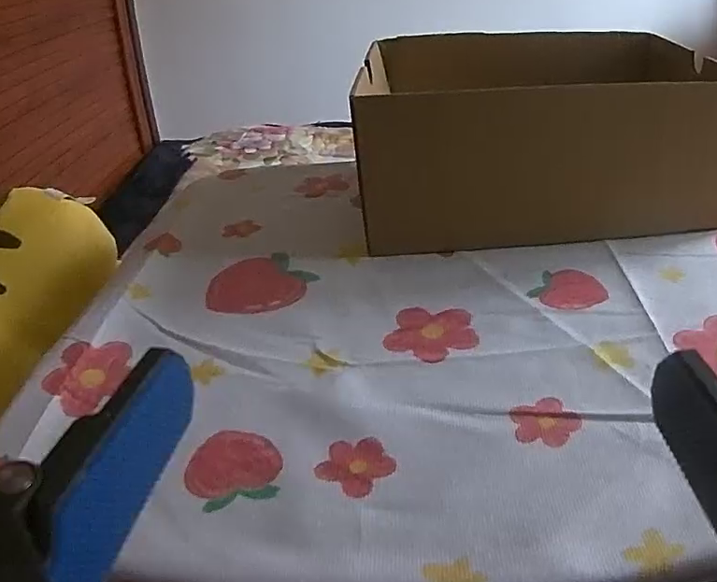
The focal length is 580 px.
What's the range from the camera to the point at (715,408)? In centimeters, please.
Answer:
7.8 centimeters
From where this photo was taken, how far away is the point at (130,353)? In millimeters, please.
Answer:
357 millimeters
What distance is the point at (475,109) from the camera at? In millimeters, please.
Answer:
359 millimeters
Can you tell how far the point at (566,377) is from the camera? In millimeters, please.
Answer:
298 millimeters
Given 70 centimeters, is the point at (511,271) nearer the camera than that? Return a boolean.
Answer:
True
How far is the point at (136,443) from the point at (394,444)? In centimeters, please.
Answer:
19.7 centimeters
